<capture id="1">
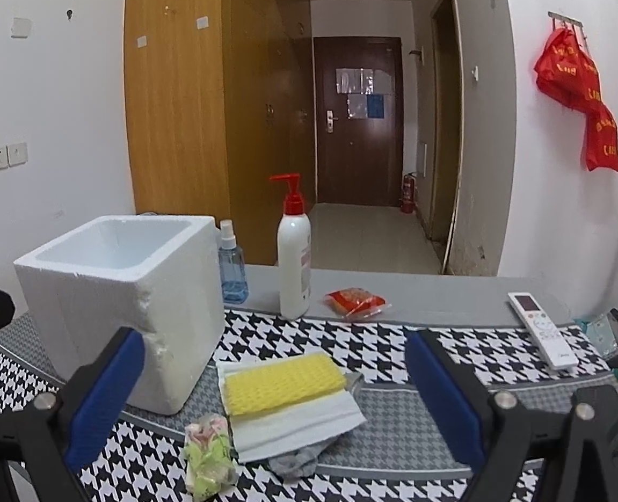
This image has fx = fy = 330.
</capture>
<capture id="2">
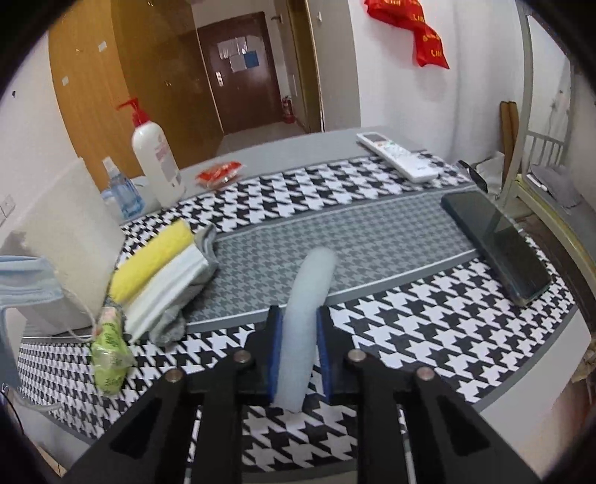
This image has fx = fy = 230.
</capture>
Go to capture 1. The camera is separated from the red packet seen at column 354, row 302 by 47 cm.
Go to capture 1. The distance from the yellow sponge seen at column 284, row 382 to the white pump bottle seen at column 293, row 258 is 18 cm.
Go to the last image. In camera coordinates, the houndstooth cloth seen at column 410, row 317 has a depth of 16 cm.
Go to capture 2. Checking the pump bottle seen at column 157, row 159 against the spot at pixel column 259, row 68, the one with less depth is the pump bottle seen at column 157, row 159.
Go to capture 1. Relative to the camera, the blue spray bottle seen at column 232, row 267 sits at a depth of 49 cm.
